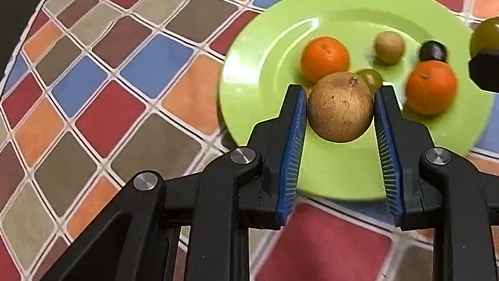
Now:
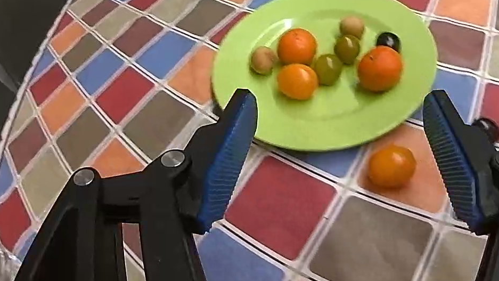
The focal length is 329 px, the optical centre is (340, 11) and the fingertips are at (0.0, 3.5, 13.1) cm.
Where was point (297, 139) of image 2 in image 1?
[337, 182]
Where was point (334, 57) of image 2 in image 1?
[374, 73]
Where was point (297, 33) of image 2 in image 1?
[325, 43]
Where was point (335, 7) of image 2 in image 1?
[360, 6]
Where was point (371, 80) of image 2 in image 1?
[423, 101]
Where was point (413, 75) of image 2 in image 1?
[468, 94]
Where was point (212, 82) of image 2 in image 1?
[220, 104]
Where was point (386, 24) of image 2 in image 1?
[426, 29]
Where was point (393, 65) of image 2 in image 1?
[447, 82]
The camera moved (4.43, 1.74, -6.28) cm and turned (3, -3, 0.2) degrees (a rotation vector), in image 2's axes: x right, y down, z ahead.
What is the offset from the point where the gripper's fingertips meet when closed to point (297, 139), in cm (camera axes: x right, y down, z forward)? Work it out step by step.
Same point in image 1: (337, 182)
Lens distortion: too large to triangulate
Depth ≈ 24.0 cm
Right of the camera ≈ -3.3 cm
Down from the camera ≈ 9.9 cm
Offset = (right, down, depth) - fingertips = (-3.3, 9.9, 24.0) - (0.0, 3.5, 13.1) = (-3.3, 6.4, 10.9) cm
Would the fingertips close on that exact spot? no
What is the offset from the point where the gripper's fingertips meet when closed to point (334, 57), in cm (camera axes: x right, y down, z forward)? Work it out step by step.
Same point in image 1: (374, 73)
Lens distortion: small
Without the rotation = (374, 73) rotated by (-3, 3, -0.2) degrees = (392, 91)
Disparity in x = 392 - 334 = 58 px
Pixels from centre = 392 - 340 = 52 px
Depth = (focal length × move right - pixels from centre × move ahead) / disparity = (329 × 4.43 - 52 × (-6.28)) / 58 = (1457.47 - (-326.56)) / 58 = 1784.03 / 58 = 30.8 cm
Right of the camera = (x - centre x) × depth / focal length = (334 - 340) × 30.8 / 329 = -0.6 cm
Down from the camera = (y - centre y) × depth / focal length = (57 - 11) × 30.8 / 329 = 4.3 cm
Offset = (right, down, depth) - fingertips = (-0.6, 4.3, 30.8) - (0.0, 3.5, 13.1) = (-0.6, 0.8, 17.7) cm
Would the fingertips close on that exact spot? no
